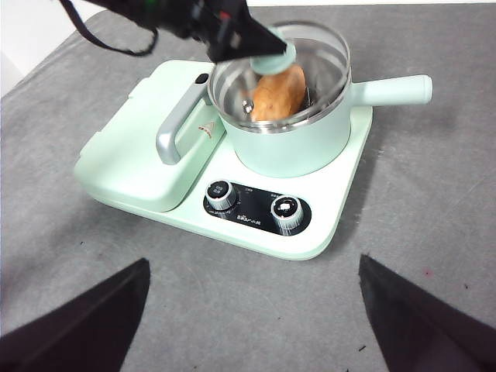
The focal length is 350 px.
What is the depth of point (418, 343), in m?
0.086
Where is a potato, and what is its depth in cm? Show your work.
Position in the image: (277, 93)
Opposite edges: (253, 105), (305, 84)
Span in the image = sqrt((305 - 253)^2 + (105 - 84)^2) = 56 px
Real span: about 6.8 cm
Depth = focal length * real span / span in the image = 350 * 6.8 / 56 = 42.5 cm
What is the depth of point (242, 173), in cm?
43.7
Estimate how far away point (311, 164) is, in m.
0.401
